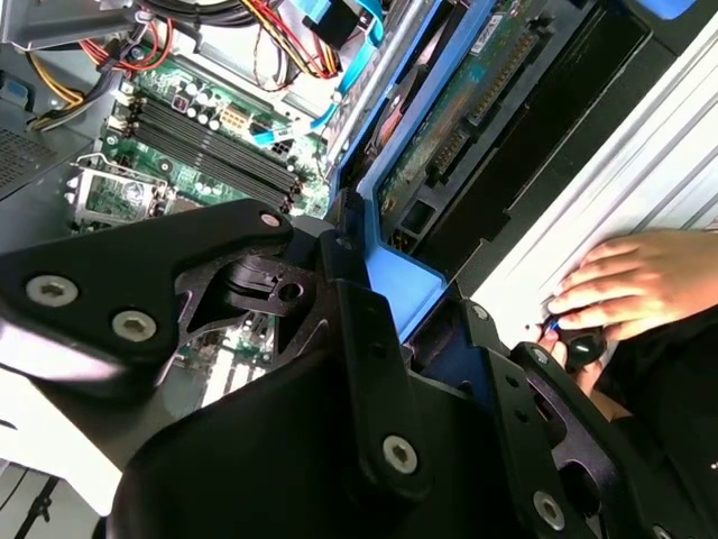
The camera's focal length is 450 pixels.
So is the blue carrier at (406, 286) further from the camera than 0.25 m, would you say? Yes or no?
No.
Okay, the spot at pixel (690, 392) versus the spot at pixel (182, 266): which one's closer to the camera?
The spot at pixel (182, 266) is closest.
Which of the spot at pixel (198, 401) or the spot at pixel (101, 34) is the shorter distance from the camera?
The nearer one is the spot at pixel (101, 34).
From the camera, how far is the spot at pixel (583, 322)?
0.43 m from the camera.
